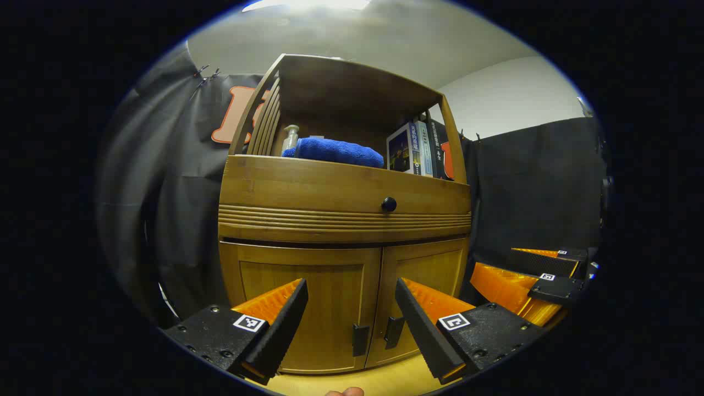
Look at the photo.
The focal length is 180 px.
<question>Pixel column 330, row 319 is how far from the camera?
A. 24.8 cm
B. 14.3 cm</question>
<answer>A.</answer>
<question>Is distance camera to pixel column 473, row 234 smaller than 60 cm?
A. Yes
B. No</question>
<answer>B.</answer>
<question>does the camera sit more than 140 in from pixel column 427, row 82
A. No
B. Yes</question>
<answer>A.</answer>
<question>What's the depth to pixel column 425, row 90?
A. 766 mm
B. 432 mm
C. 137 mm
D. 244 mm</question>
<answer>B.</answer>
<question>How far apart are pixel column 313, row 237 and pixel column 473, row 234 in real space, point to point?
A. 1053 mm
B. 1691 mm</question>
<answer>A.</answer>
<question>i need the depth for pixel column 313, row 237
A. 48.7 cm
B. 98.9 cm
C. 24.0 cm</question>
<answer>C.</answer>
